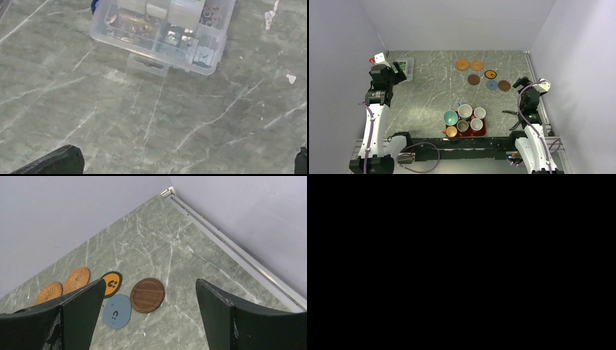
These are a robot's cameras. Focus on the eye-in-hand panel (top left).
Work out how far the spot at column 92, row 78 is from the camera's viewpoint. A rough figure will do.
around 43 cm
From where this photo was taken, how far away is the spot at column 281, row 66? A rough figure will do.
around 44 cm
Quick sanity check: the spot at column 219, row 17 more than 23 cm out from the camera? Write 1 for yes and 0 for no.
1
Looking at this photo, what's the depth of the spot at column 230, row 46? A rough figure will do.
around 45 cm
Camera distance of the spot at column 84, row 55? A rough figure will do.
around 44 cm
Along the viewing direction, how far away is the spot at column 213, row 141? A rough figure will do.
around 41 cm
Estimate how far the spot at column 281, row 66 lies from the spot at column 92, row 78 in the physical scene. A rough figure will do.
around 22 cm
